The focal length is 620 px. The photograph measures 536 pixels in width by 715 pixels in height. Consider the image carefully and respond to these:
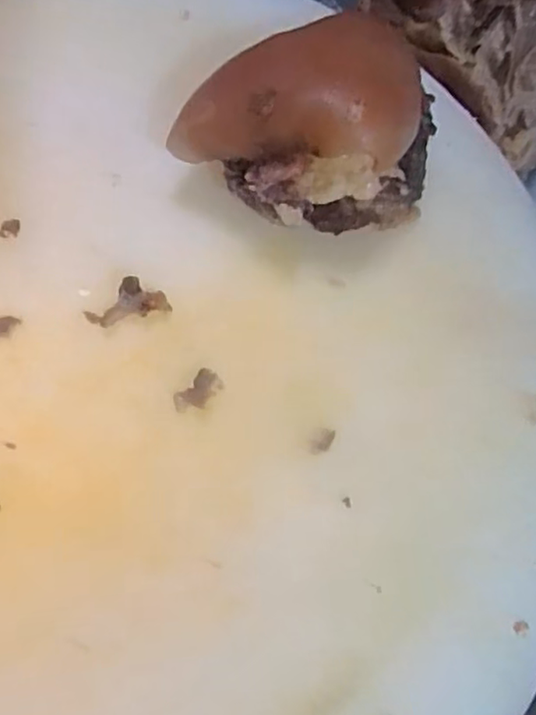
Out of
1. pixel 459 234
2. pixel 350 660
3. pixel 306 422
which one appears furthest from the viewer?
pixel 459 234

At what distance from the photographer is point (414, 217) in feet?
0.811

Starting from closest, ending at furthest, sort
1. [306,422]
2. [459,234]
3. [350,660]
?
[350,660] < [306,422] < [459,234]

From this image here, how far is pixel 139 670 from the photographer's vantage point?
0.636ft

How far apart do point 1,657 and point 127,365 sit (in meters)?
0.107

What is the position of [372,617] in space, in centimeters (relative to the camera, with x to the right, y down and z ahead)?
(3.5, 8.7, 20.2)

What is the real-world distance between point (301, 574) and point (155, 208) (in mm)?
149

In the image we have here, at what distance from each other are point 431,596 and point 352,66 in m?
0.176

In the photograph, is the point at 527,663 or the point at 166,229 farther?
the point at 166,229

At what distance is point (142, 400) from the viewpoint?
223 millimetres

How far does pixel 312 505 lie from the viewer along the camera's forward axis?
0.699ft

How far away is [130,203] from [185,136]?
3.9cm

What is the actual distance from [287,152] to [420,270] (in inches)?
2.83

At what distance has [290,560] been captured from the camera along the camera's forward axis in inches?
8.15

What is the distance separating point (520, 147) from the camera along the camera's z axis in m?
0.297

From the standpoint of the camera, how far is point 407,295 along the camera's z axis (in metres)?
0.241

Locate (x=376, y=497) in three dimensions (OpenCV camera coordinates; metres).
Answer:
(0.038, 0.049, 0.216)

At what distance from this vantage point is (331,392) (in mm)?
228

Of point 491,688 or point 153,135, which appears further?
point 153,135

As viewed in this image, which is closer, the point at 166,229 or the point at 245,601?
the point at 245,601

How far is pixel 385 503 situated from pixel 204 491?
0.209 feet

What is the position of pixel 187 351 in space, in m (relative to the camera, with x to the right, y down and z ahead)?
(-0.030, -0.002, 0.229)

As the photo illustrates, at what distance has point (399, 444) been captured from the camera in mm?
223
